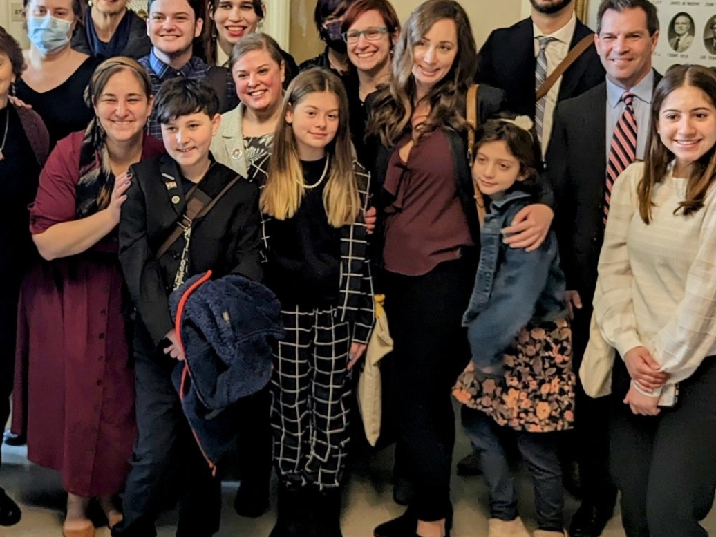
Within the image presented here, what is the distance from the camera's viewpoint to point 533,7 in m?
3.23

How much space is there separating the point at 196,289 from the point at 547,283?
89 centimetres

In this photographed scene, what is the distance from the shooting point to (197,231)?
2.58 meters

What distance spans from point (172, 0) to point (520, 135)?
1.10 m

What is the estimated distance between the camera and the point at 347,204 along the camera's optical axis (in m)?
2.68

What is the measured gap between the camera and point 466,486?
3.48 metres

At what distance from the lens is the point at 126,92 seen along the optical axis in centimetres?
259

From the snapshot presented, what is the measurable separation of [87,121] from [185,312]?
2.71ft

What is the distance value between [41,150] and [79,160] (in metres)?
0.23

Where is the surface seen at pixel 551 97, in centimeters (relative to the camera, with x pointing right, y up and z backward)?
(57, 51, -320)

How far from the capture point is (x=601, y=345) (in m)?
2.58

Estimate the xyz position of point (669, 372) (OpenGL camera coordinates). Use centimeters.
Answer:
(67, -22, -236)

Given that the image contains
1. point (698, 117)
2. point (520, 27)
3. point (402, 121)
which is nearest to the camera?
point (698, 117)

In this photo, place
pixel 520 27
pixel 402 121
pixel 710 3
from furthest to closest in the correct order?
pixel 710 3 > pixel 520 27 > pixel 402 121

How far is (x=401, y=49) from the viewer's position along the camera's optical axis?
9.15 ft

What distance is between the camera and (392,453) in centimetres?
369

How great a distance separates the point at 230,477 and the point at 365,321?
3.05ft

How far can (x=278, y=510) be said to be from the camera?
9.87 feet

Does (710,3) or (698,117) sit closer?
(698,117)

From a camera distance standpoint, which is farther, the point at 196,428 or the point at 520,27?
the point at 520,27

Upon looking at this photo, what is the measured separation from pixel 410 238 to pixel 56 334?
98 centimetres

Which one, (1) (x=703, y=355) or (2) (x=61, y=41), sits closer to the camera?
(1) (x=703, y=355)

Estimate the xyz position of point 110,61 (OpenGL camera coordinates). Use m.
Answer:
(-0.61, 0.52, -2.60)
